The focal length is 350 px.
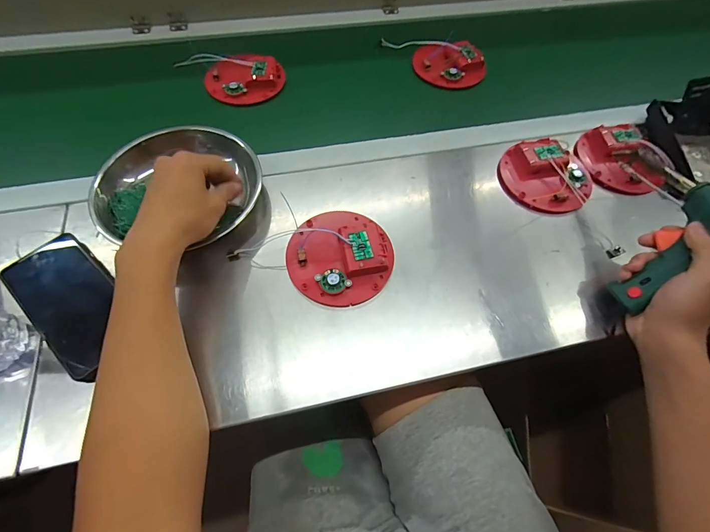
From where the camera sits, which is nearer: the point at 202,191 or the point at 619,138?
the point at 202,191

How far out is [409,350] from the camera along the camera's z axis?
373 mm

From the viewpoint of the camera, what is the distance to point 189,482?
282 mm

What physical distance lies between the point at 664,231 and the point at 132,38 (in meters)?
0.84

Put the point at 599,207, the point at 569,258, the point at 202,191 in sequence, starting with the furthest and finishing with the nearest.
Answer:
the point at 569,258 → the point at 599,207 → the point at 202,191

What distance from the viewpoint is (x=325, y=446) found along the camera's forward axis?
1.493 ft

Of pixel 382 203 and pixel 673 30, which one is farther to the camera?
pixel 673 30

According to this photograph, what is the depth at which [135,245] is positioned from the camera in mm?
318

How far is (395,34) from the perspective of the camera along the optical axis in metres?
0.63

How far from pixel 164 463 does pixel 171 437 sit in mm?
19

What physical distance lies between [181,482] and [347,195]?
34.8 cm

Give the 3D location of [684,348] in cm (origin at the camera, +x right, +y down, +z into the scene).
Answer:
(31.3, 7.8, 33.3)

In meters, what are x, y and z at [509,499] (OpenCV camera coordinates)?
(0.158, 0.238, 0.357)

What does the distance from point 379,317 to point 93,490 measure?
273 millimetres

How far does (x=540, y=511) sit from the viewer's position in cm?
37.8

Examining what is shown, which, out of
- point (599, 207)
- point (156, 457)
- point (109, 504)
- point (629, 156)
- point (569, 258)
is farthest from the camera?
point (569, 258)

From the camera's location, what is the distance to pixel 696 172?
1.641 ft

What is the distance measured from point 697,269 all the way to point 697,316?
0.147 feet

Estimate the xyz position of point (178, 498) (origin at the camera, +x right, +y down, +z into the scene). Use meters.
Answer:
(-0.135, 0.178, 0.269)

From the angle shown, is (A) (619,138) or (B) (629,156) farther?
(A) (619,138)

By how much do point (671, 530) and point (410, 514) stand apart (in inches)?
9.81

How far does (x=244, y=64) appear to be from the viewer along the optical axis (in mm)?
561

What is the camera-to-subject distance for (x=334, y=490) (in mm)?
421
